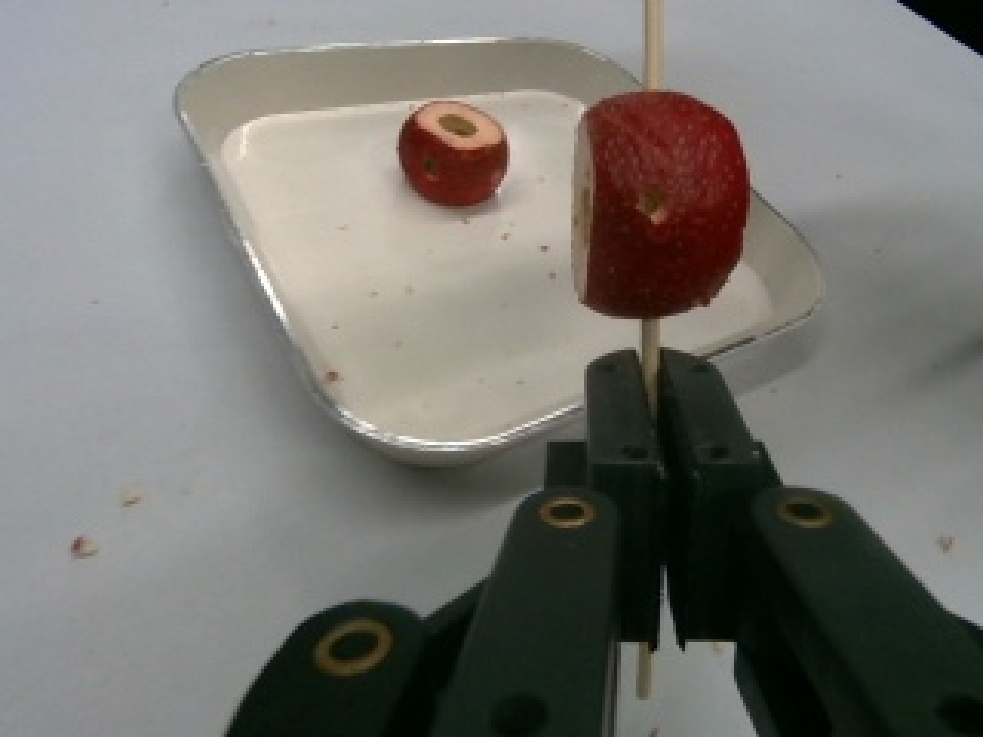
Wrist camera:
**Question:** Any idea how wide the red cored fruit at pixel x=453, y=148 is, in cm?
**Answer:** 3.0 centimeters

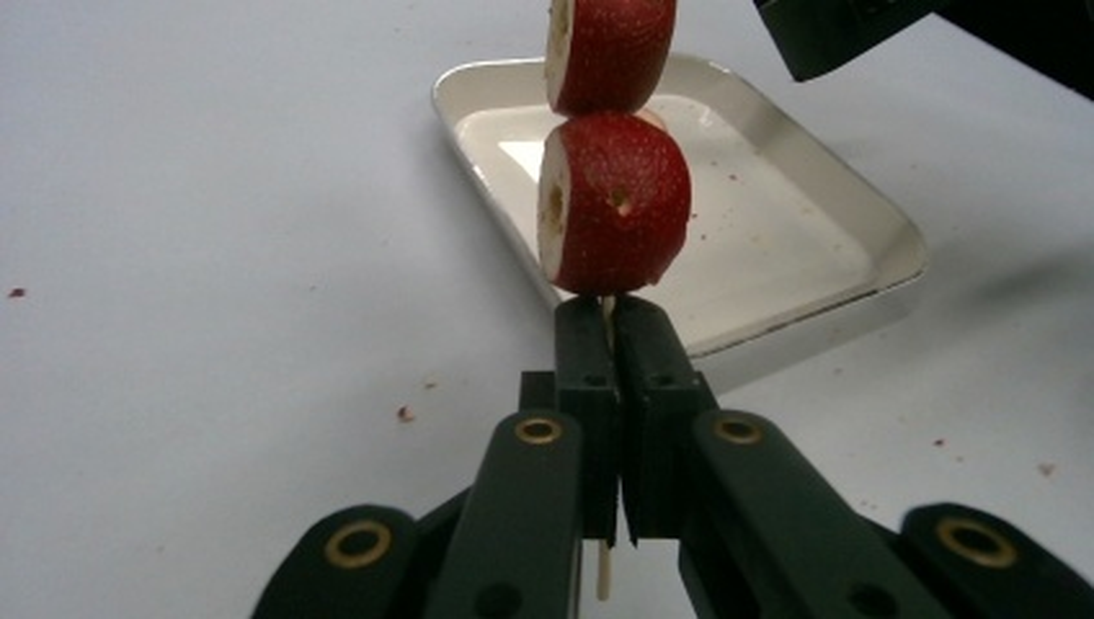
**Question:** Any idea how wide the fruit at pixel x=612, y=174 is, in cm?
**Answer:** 2.7 centimeters

